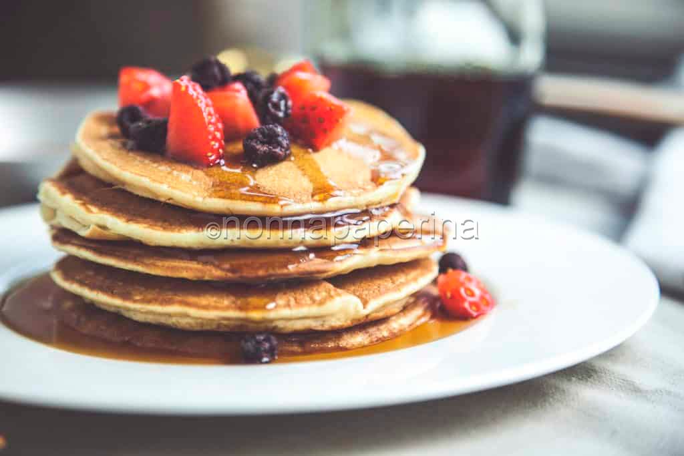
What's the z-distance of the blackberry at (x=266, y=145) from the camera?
32.9cm

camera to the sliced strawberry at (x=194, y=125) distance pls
32.7cm

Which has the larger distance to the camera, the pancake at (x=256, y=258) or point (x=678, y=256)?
point (x=678, y=256)

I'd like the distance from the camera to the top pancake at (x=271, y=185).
31.9cm

